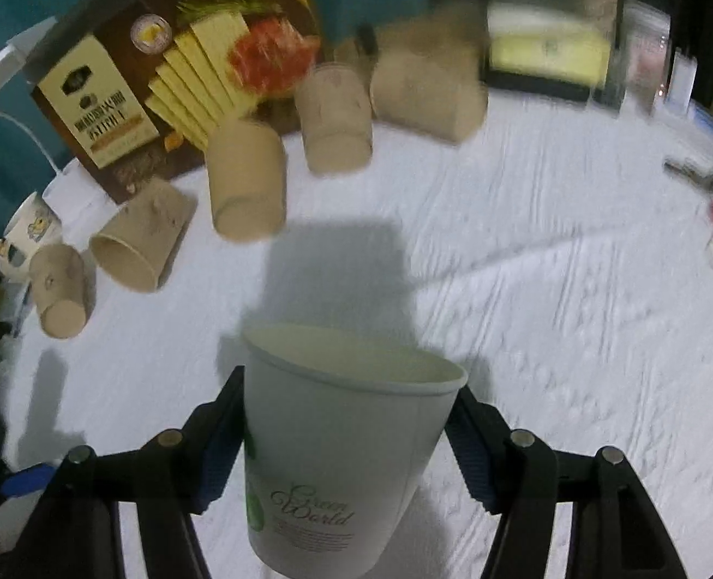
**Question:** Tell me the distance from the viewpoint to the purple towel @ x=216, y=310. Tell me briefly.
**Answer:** I don't see any purple towel in this image.

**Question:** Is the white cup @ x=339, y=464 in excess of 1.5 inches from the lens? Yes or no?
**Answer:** yes

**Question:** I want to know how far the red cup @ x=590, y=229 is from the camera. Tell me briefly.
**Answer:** No red cup in view, so I can't say.

